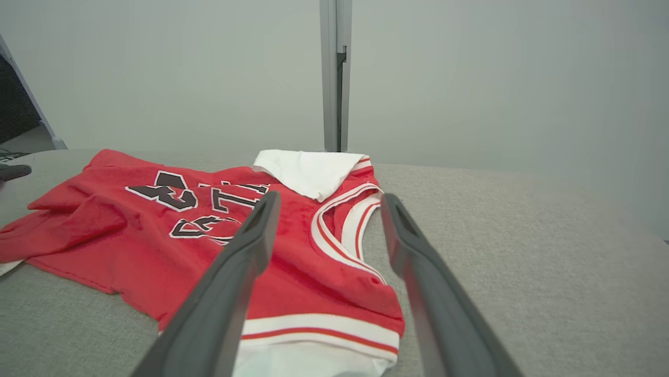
Measured in 3D, the distance from the spot at pixel [204, 208] to the spot at pixel [435, 289] is 0.27 m.
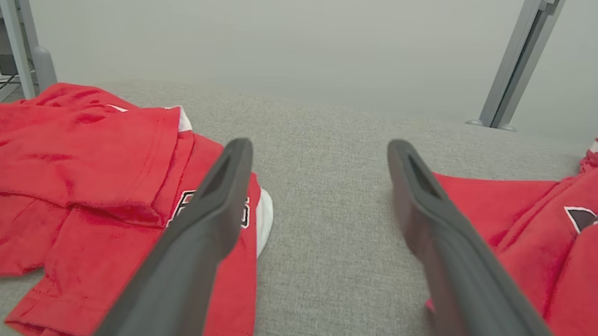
Measured in 3D, the distance from the spot at pixel [1, 27] to the spot at pixel [553, 33] is 1.99 m.
